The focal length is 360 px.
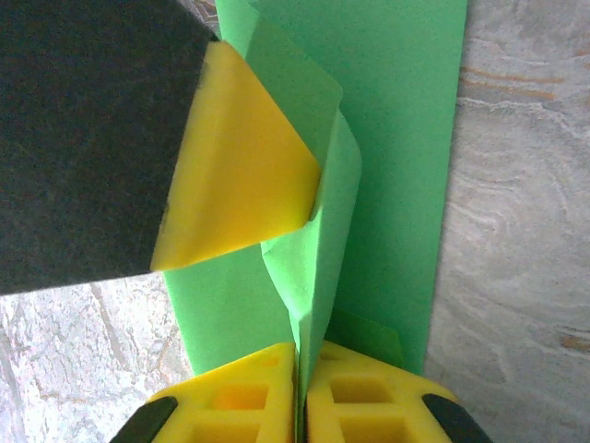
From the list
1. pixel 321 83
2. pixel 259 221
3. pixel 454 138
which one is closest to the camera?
pixel 259 221

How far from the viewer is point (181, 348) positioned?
12.4 cm

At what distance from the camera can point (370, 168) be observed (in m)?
0.10

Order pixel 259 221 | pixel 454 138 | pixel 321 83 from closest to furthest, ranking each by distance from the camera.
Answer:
1. pixel 259 221
2. pixel 454 138
3. pixel 321 83

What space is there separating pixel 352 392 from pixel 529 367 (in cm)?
3.6

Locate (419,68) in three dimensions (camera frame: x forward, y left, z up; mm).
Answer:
(92, -32, 40)

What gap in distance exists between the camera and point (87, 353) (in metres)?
0.15

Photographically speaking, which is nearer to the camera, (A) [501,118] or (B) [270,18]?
(A) [501,118]

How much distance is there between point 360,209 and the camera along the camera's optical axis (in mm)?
95

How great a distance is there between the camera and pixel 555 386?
69 mm

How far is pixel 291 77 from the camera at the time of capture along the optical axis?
11.4 cm

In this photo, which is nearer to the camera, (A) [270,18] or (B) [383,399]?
(B) [383,399]

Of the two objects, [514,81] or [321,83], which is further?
[321,83]

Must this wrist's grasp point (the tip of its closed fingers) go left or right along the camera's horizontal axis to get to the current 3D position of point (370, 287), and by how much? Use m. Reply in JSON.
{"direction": "right", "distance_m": 0.018}

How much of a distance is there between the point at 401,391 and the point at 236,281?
0.06 m

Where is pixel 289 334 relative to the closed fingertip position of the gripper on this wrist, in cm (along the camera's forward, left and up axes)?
(0.7, 0.3, 0.4)

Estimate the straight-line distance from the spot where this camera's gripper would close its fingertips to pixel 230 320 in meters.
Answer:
0.03

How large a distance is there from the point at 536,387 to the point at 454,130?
58 millimetres

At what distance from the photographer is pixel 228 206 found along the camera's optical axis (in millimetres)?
59

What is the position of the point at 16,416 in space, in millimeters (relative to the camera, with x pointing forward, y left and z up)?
(177, 139, -96)

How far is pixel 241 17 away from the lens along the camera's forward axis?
12.9 cm

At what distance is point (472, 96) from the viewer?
86 millimetres

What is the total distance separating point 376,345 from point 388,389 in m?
0.02

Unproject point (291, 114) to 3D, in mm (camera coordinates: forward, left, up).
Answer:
(112, 1, 33)

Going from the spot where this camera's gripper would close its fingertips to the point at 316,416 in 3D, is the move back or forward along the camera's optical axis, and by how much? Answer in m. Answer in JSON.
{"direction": "back", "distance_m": 0.035}

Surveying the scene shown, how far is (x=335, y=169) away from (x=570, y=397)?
7.0 centimetres

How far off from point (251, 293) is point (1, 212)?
7.2 cm
